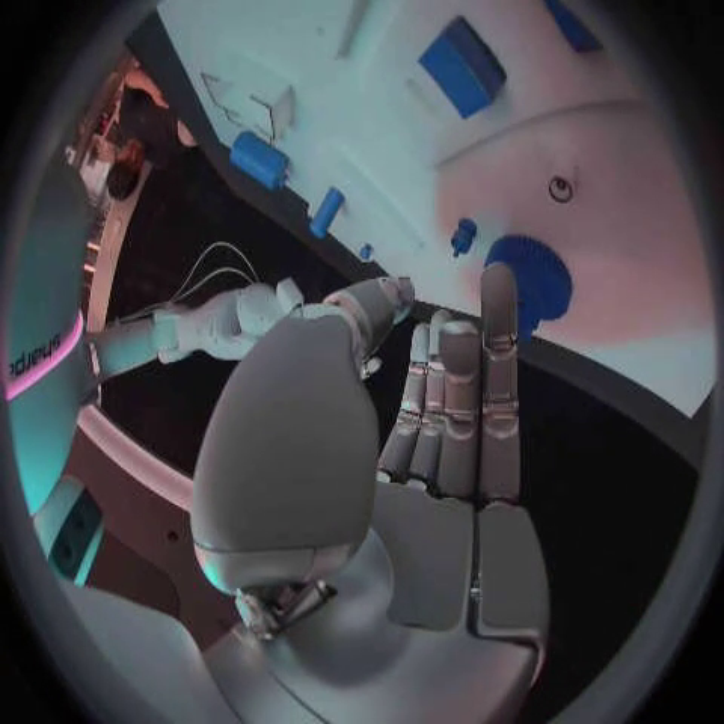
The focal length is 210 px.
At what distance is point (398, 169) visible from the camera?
0.107m

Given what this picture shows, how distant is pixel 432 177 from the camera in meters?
0.097

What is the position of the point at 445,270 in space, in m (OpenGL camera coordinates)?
(0.082, 0.073, -0.187)

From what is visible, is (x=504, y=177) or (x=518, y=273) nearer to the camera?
(x=504, y=177)

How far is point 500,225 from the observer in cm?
9.3

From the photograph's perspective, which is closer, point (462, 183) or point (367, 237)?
point (462, 183)

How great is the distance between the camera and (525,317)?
10.9 cm

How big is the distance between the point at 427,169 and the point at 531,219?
6.1 centimetres

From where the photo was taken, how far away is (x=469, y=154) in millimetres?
69

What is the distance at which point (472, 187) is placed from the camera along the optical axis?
0.280 feet

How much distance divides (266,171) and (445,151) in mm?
178

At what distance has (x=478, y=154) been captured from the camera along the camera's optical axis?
6.6 cm

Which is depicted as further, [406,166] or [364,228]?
[364,228]

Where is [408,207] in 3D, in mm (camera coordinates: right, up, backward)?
(34, 96, -139)

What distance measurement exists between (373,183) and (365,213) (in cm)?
4.4

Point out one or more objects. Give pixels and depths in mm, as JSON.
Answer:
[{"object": "blue gear", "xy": [528, 279], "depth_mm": 91}]

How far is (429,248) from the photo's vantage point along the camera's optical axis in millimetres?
172

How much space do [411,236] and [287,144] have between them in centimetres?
13.4
